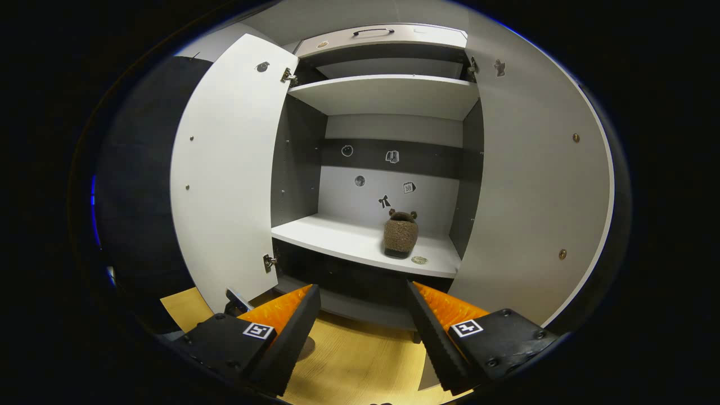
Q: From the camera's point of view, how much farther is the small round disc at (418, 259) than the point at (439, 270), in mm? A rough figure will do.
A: 53 mm
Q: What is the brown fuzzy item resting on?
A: It is resting on a white shelf inside an open cabinet.
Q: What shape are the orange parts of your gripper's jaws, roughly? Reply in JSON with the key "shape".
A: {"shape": "triangular"}
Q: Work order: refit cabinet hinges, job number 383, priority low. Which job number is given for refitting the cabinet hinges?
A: The job number for refitting the cabinet hinges is 383.
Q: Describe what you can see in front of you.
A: My two orange and black gripper jaws point towards an open white and dark grey cabinet, where a brown fuzzy item with small ear-like bumps sits on a shelf below several small stickers.
